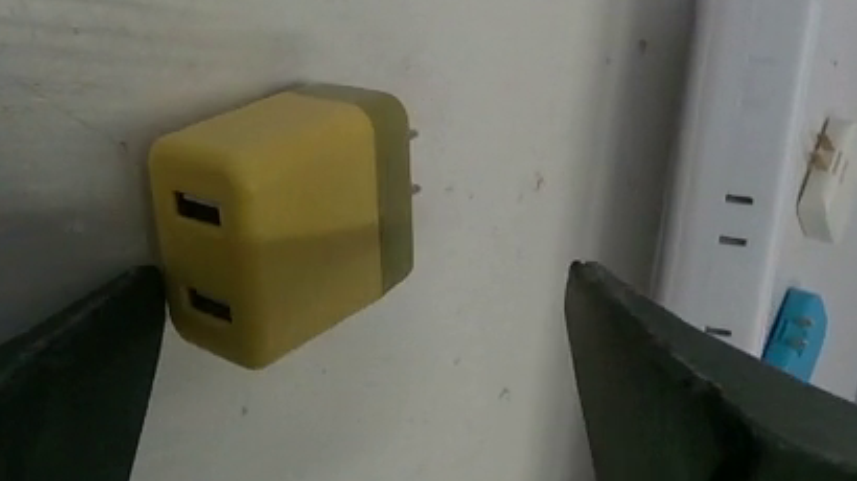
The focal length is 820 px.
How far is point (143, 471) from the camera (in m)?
0.16
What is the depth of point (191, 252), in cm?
13.7
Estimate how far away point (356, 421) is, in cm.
20.3
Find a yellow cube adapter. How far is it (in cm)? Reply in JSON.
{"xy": [283, 195], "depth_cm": 13.4}
